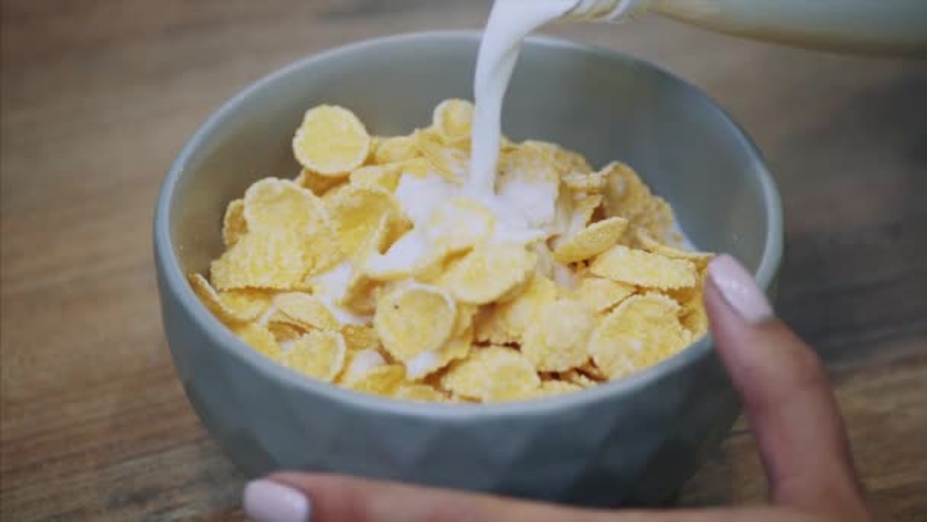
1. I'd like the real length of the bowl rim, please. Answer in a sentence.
It comes to about 12.7 cm.
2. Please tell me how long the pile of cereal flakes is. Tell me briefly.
Roughly 11.7 cm at its longest.
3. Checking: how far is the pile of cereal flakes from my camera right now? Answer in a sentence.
I'd say 33.3 cm.
